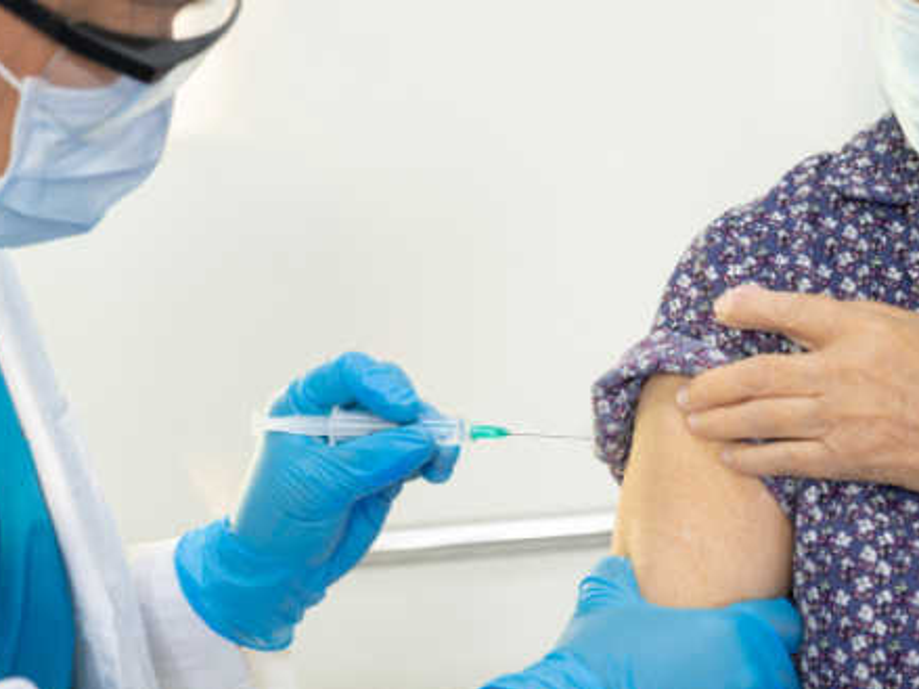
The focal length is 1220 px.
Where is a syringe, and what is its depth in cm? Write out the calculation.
Position in the image: (377, 424)
Edge pixels: (252, 419), (587, 436)
Apparent size = √((587 − 252)² + (436 − 419)²) = 335 px
Real size ≈ 14.5 cm
Distance = focal length × real size ÷ apparent size = 1220 × 14.5 ÷ 335 = 52.8 cm
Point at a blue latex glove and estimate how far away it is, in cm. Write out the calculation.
Position in the image: (308, 505)
Edge pixels: (212, 627), (407, 378)
Apparent size = √((407 − 212)² + (627 − 378)²) = 316 px
Real size ≈ 13.8 cm
Distance = focal length × real size ÷ apparent size = 1220 × 13.8 ÷ 316 = 53.3 cm
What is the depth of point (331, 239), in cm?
75.8
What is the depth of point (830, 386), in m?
0.432
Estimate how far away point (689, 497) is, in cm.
45.3
